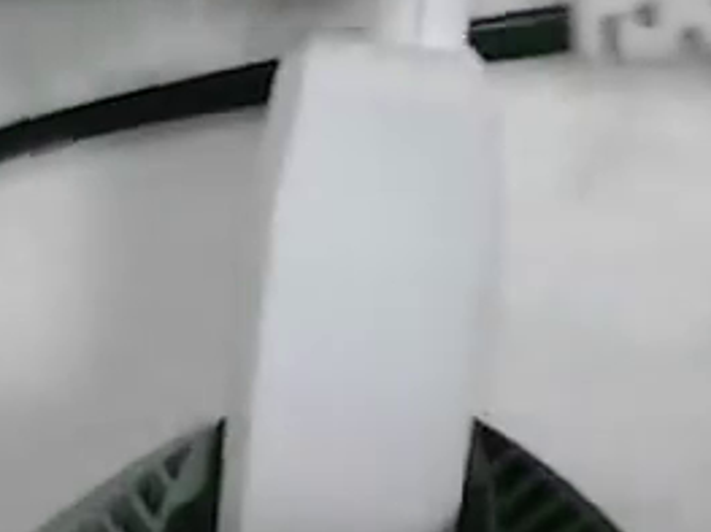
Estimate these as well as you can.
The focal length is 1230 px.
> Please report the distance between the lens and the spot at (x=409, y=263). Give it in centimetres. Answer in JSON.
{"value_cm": 10.5}
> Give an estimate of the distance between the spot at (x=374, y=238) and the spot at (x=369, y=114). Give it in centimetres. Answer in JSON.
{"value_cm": 1.1}
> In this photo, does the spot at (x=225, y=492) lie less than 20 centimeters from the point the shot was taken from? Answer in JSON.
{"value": true}
